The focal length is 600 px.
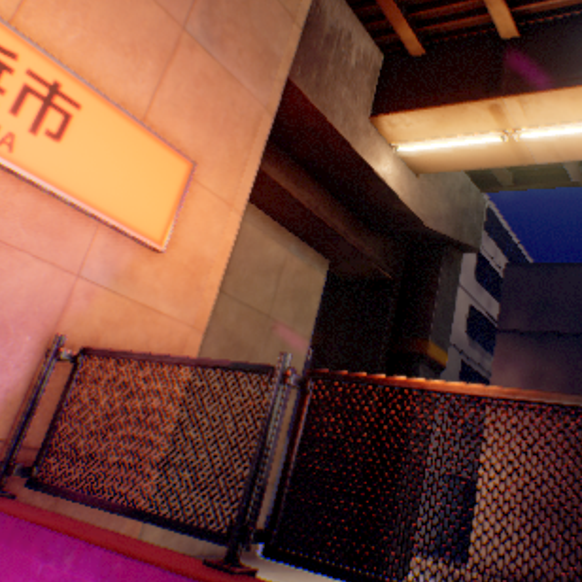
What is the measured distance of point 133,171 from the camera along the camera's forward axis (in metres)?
6.34

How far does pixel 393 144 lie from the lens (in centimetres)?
1131

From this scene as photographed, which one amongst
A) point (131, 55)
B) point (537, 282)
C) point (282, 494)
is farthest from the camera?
point (537, 282)

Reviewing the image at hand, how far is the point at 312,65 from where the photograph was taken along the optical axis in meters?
9.30

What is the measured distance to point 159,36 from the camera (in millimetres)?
6607

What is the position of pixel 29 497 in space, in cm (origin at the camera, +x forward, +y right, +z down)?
(586, -215, 170)

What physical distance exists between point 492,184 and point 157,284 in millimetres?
10713

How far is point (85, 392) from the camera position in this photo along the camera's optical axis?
6208mm

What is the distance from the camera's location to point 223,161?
7.42m

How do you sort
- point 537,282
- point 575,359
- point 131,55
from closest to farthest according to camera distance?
1. point 131,55
2. point 575,359
3. point 537,282

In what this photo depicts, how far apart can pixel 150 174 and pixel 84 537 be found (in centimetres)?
359

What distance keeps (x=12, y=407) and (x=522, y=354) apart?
21322 millimetres

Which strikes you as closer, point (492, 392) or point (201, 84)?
point (492, 392)

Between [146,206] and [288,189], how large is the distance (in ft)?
16.5

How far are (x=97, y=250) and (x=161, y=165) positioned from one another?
112cm

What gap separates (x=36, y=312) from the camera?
5.79 m

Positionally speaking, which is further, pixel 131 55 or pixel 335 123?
pixel 335 123

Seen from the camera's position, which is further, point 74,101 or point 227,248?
point 227,248

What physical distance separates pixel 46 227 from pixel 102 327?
1.11 metres

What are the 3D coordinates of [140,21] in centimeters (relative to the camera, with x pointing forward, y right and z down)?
(641, -153, -286)

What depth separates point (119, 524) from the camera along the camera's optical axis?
6579 millimetres

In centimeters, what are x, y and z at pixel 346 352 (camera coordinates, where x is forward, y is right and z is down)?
(1447, 142, 137)

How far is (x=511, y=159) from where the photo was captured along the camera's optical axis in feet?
35.1
